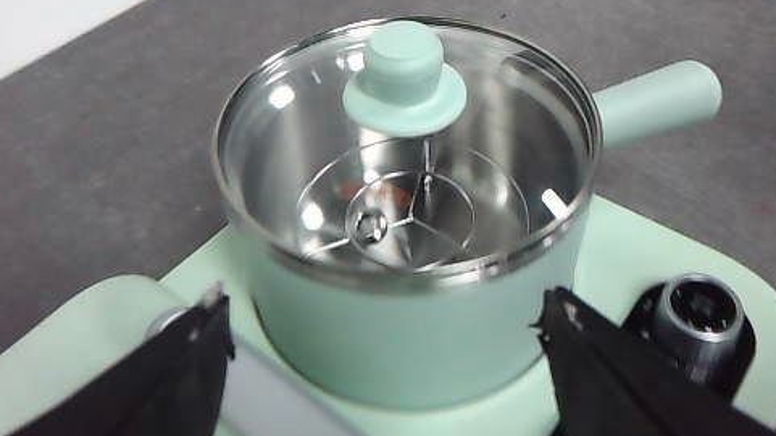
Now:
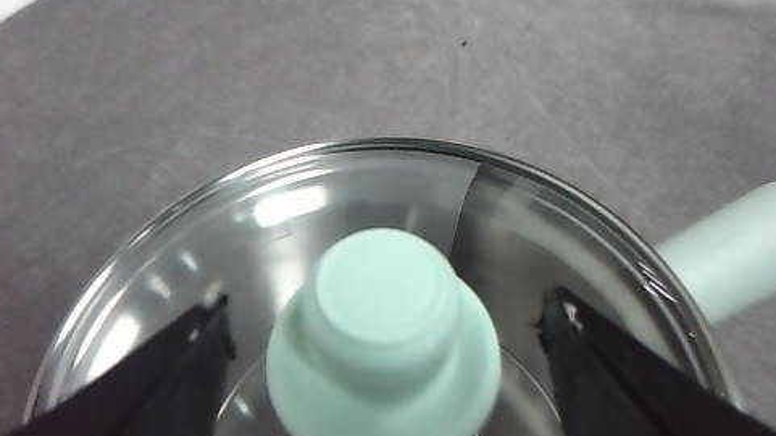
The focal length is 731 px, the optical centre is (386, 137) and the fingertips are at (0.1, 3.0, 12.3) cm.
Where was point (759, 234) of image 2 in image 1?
[663, 91]
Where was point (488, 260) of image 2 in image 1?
[487, 106]
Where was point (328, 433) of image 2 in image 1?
[375, 119]
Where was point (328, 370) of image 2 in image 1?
[376, 93]
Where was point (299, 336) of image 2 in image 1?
[362, 81]
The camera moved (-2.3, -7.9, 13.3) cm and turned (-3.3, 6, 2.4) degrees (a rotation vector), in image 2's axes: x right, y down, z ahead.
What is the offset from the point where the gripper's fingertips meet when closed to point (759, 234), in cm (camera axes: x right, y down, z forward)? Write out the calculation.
Same point in image 1: (663, 91)
Lens distortion: small
With the camera's turn undone = (663, 91) rotated by (3.3, -6, -2.4) degrees = (577, 41)
Parallax in y = 41 − 234 = -193 px
Pixels from centre = 41 − 137 = -96 px
Depth = (focal length × move down − pixels from centre × move ahead) ÷ parallax = (731 × (-7.9) − (-96) × 13.3) ÷ (-193) = (-5774.9 − (-1276.8)) ÷ (-193) = -4498.1 ÷ (-193) = 23.3 cm
Right of the camera = (x − centre x) × depth ÷ focal length = (759 − 386) × 23.3 ÷ 731 = 11.9 cm
Down from the camera = (y − centre y) × depth ÷ focal length = (234 − 137) × 23.3 ÷ 731 = 3.1 cm
From the fingertips = (right, down, depth) − fingertips = (11.9, 3.1, 23.3) − (0.1, 3.0, 12.3) = (11.8, 0.1, 11.0) cm
Between the fingers? no
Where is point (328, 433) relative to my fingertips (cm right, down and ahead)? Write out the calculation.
Same point in image 1: (375, 119)
Lens distortion: small
With the camera's turn undone = (375, 119) rotated by (3.3, -6, -2.4) degrees = (296, 79)
Parallax in y = 79 − 433 = -354 px
Pixels from centre = 79 − 137 = -58 px
Depth = (focal length × move down − pixels from centre × move ahead) ÷ parallax = (731 × (-7.9) − (-58) × 13.3) ÷ (-354) = (-5774.9 − (-771.4)) ÷ (-354) = -5003.5 ÷ (-354) = 14.1 cm
Right of the camera = (x − centre x) × depth ÷ focal length = (328 − 386) × 14.1 ÷ 731 = -1.1 cm
Down from the camera = (y − centre y) × depth ÷ focal length = (433 − 137) × 14.1 ÷ 731 = 5.7 cm
From the fingertips = (right, down, depth) − fingertips = (-1.1, 5.7, 14.1) − (0.1, 3.0, 12.3) = (-1.2, 2.7, 1.8) cm
Between the fingers? no
